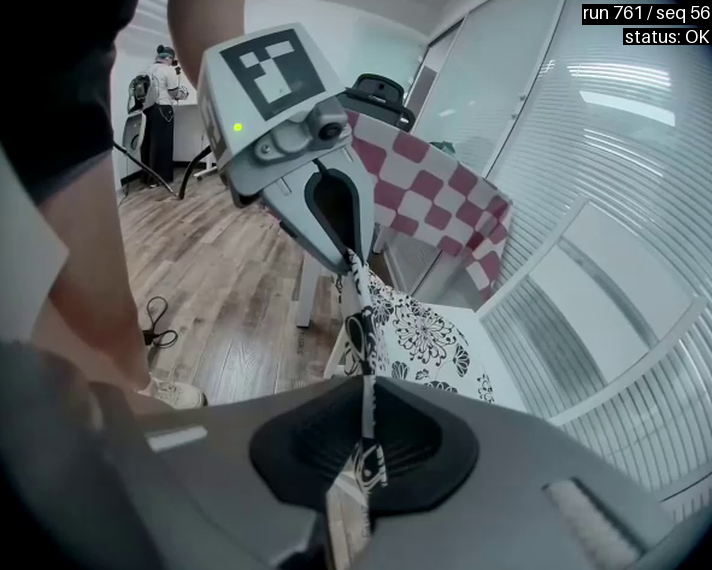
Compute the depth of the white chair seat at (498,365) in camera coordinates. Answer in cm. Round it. 33
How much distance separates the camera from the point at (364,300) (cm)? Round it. 13
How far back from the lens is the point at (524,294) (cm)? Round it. 43
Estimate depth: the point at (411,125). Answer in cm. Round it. 90
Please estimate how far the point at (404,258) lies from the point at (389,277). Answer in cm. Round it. 17
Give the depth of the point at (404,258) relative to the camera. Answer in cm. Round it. 118
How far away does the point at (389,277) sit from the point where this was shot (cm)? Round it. 126
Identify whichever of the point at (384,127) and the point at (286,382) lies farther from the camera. point at (286,382)
